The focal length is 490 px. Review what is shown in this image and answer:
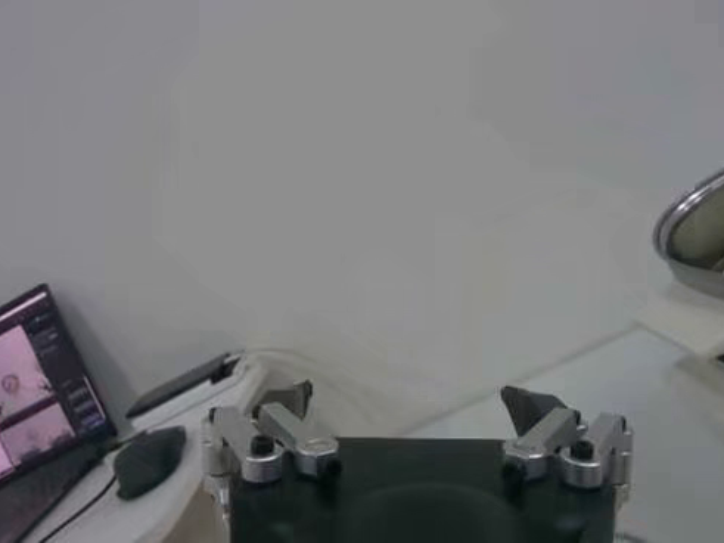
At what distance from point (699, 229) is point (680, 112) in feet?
0.836

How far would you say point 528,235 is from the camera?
0.653 m

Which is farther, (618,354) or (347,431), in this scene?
(347,431)

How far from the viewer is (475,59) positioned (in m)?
0.603

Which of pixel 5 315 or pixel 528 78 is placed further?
pixel 5 315

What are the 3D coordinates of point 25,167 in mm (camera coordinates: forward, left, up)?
(703, 471, 146)

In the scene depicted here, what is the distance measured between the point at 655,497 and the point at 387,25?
0.595 metres

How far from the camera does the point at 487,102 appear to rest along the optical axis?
24.19 inches

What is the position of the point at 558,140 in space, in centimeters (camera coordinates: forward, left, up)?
(61.7, -25.6, 17.0)

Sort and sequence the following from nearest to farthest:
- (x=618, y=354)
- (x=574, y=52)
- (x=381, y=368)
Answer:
(x=574, y=52)
(x=618, y=354)
(x=381, y=368)

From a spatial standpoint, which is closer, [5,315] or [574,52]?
[574,52]

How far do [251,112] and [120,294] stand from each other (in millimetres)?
335

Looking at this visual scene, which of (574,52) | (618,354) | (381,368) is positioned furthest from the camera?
(381,368)

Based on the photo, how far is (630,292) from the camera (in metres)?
0.658

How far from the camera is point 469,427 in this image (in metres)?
0.672

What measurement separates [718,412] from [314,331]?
514mm

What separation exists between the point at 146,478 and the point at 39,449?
380mm

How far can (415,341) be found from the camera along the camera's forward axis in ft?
2.326

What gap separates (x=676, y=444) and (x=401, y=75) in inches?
20.54

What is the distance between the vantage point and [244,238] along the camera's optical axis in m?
0.697

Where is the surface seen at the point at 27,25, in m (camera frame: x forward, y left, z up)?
(0.655, 0.436, 0.320)

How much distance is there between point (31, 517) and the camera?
588 millimetres

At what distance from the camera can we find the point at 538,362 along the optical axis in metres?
0.695
